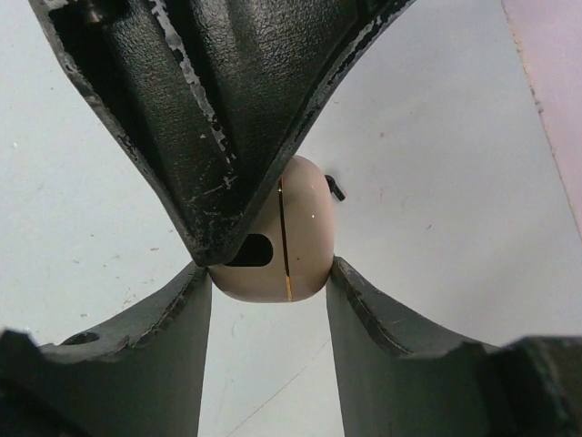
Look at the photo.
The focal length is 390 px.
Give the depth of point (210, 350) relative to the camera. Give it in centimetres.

About 29.0 cm.

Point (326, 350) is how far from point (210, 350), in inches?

About 4.0 in.

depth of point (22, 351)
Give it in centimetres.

About 3.8 cm.

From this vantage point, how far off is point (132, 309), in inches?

About 3.6 in.

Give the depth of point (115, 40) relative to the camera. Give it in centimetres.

About 8.2 cm.

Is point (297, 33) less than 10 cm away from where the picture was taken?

Yes.

